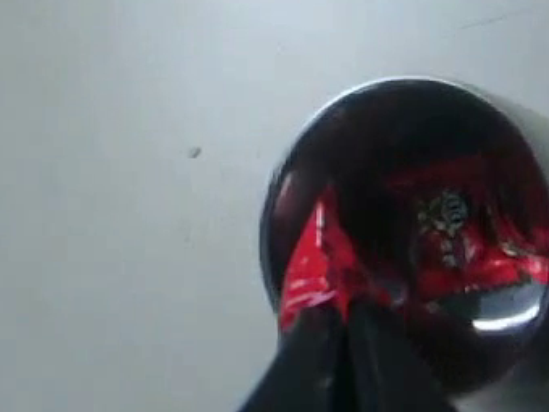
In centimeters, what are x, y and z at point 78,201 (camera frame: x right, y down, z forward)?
(-7.4, -0.2, 31.3)

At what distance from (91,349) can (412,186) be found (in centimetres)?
15.4

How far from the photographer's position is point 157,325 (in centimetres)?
28.8

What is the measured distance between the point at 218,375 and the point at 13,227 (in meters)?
0.113

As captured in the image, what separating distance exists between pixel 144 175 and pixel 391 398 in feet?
0.719

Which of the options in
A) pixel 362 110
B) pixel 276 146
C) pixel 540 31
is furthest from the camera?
pixel 276 146

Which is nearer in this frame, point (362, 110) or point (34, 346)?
point (362, 110)

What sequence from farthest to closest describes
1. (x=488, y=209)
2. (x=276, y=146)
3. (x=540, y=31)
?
1. (x=276, y=146)
2. (x=540, y=31)
3. (x=488, y=209)

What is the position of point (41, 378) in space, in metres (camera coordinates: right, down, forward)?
(-0.086, 0.064, 0.314)

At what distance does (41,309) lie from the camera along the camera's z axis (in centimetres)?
31.8

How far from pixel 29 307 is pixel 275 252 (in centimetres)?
17.4

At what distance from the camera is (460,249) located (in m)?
0.201

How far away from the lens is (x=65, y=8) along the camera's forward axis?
326mm

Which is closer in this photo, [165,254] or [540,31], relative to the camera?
[540,31]

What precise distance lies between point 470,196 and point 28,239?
0.633ft

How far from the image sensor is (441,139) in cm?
19.3

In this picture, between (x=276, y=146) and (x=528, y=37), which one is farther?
(x=276, y=146)

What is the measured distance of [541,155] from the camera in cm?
15.0

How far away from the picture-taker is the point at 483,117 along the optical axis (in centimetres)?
17.5

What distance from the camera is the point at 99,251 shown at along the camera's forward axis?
1.002 ft

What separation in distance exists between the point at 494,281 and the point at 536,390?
41 millimetres

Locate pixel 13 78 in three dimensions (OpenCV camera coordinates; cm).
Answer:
(-10.7, -5.3, 33.8)

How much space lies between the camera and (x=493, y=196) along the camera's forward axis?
0.196m
